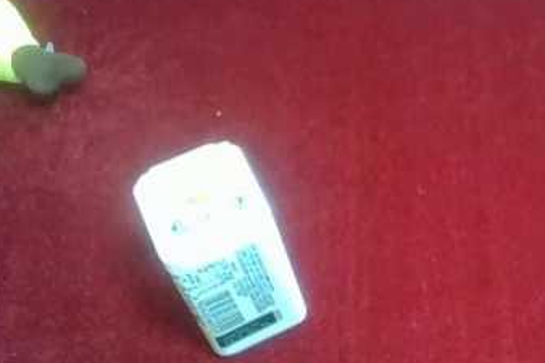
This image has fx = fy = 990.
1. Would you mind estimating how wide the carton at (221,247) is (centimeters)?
4.1 cm
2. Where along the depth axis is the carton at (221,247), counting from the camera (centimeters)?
34.3 cm
